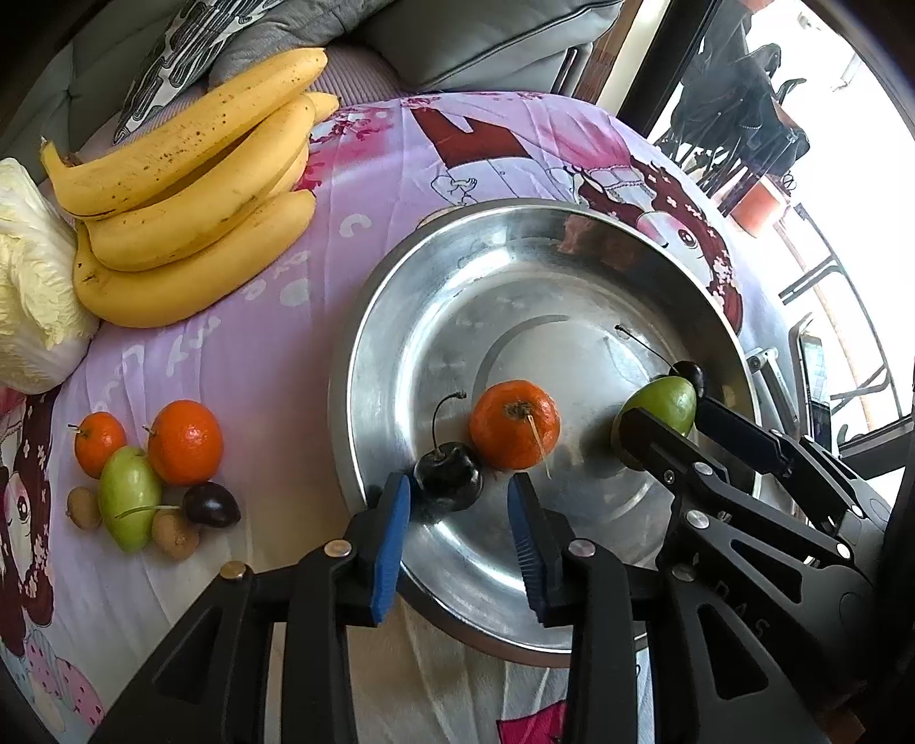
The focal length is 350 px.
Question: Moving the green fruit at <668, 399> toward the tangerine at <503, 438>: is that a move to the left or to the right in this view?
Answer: Left

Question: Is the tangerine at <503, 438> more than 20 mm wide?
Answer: Yes

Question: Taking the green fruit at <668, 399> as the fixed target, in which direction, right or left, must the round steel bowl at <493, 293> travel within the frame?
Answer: Right

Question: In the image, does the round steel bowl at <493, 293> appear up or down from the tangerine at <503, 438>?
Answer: Up

